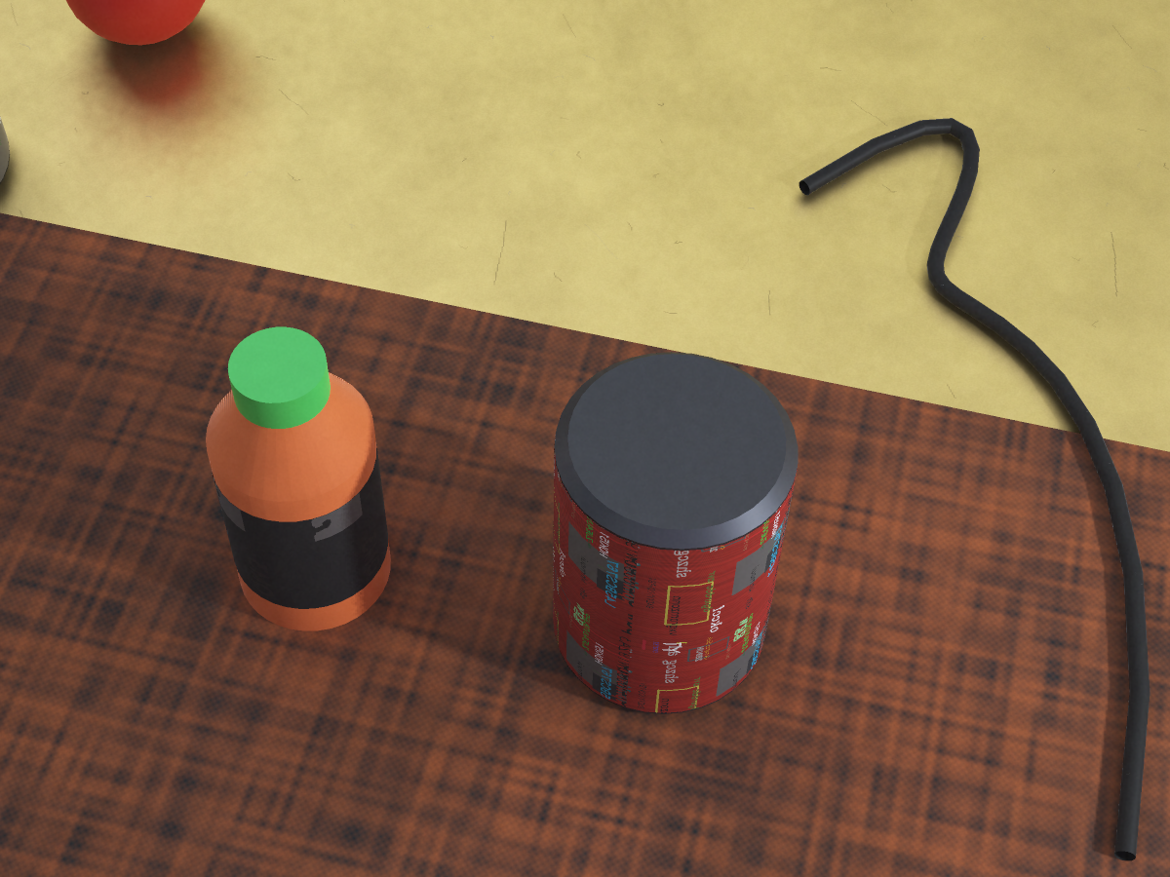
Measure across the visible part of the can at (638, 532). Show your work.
Actual span ≈ 7.1 cm
Endpoints: (554, 532), (784, 534)
Span in pixels = √((784 - 554)² + (534 - 532)²) = 230 px
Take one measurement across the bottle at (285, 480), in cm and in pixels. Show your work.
Actual span ≈ 5.2 cm
Endpoints: (216, 490), (378, 467)
Span in pixels = √((378 - 216)² + (490 - 467)²) = 164 px
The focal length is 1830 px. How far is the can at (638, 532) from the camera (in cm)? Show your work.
Depth = focal length · actual span / span in pixels = 1830 · 7.1 / 230 = 56.5 cm
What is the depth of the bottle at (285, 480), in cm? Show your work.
Depth = focal length · actual span / span in pixels = 1830 · 5.2 / 164 = 58.0 cm
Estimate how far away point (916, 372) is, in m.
0.710
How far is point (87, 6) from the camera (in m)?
0.778
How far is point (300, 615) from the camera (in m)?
0.627
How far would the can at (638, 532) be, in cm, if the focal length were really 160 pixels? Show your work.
Depth = focal length · actual span / span in pixels = 160 · 7.1 / 230 = 4.9 cm
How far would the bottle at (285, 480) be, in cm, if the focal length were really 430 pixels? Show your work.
Depth = focal length · actual span / span in pixels = 430 · 5.2 / 164 = 13.6 cm
